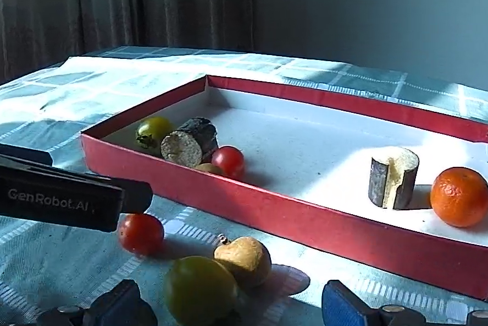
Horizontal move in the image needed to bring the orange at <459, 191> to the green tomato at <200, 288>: left.
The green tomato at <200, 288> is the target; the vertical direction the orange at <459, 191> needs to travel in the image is down.
